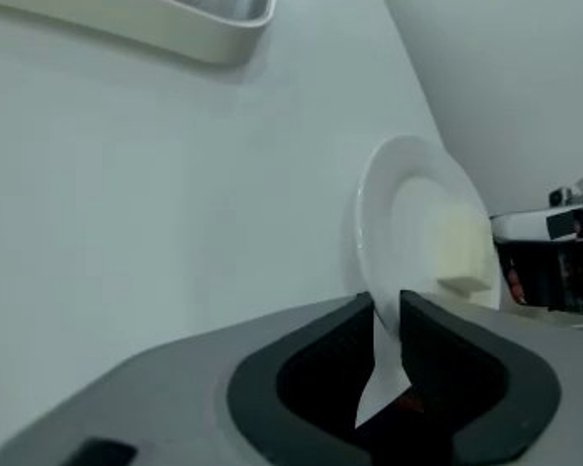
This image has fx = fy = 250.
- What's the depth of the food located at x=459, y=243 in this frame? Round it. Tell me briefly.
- The camera sees the food located at x=459, y=243 at a depth of 14 centimeters.
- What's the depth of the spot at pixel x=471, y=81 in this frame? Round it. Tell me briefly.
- The camera sees the spot at pixel x=471, y=81 at a depth of 32 centimeters.
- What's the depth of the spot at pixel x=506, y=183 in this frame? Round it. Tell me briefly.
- The camera sees the spot at pixel x=506, y=183 at a depth of 31 centimeters.
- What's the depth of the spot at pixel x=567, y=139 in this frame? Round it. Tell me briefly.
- The camera sees the spot at pixel x=567, y=139 at a depth of 21 centimeters.
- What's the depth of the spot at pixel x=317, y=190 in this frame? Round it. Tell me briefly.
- The camera sees the spot at pixel x=317, y=190 at a depth of 15 centimeters.
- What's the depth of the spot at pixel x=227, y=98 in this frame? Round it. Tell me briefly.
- The camera sees the spot at pixel x=227, y=98 at a depth of 13 centimeters.
